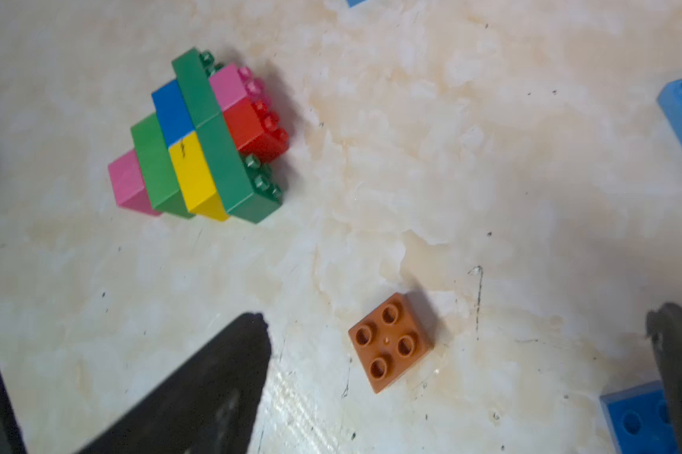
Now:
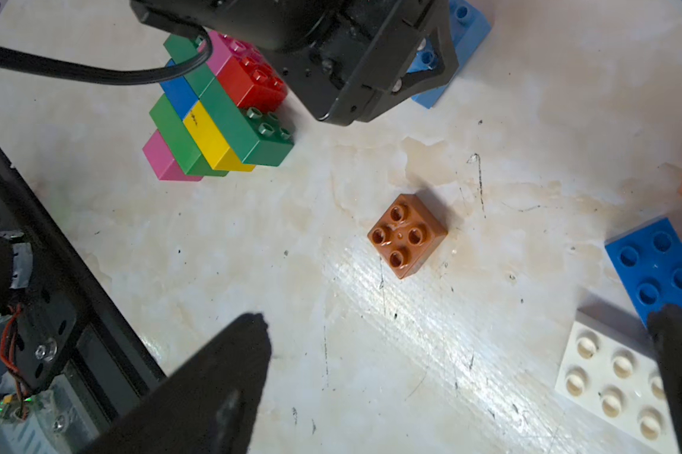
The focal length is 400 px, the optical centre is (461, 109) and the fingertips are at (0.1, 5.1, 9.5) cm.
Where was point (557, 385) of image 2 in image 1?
out of view
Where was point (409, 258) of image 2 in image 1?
[391, 370]
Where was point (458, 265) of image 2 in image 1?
[438, 389]
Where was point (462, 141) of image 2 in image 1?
[467, 249]
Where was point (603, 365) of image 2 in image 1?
out of view
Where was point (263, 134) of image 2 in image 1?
[259, 187]
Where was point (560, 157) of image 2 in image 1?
[565, 292]
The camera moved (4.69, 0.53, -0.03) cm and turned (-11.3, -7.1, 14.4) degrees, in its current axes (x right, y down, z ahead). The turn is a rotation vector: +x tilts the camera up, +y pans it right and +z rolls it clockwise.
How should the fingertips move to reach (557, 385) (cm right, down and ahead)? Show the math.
In image 1: out of view, so can't triangulate
Depth ≈ 19.0 cm
Right of the camera ≈ 4.5 cm
Down from the camera ≈ 12.3 cm
From the fingertips = (right, down, depth) − fingertips = (4.5, 12.3, 19.0) − (0.1, 5.1, 9.5) = (4.4, 7.2, 9.5) cm
Between the fingers? no
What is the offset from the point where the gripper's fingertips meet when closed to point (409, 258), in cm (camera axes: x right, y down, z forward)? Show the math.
In image 1: (391, 370)
Lens distortion: small
Without the rotation = (391, 370) rotated by (11.3, 7.1, -14.4) degrees = (496, 271)
Parallax in x = 496 − 409 = 87 px
Pixels from centre = 496 − 461 = 35 px
Depth = (focal length × move right − pixels from centre × move ahead) ÷ parallax = (400 × 4.69 − 35 × (-0.03)) ÷ 87 = (1876 − (-1.05)) ÷ 87 = 1877.05 ÷ 87 = 21.6 cm
Right of the camera ≈ -2.8 cm
Down from the camera ≈ 7.6 cm
From the fingertips = (right, down, depth) − fingertips = (-2.8, 7.6, 21.6) − (0.1, 5.1, 9.5) = (-2.9, 2.5, 12.1) cm
Between the fingers? no
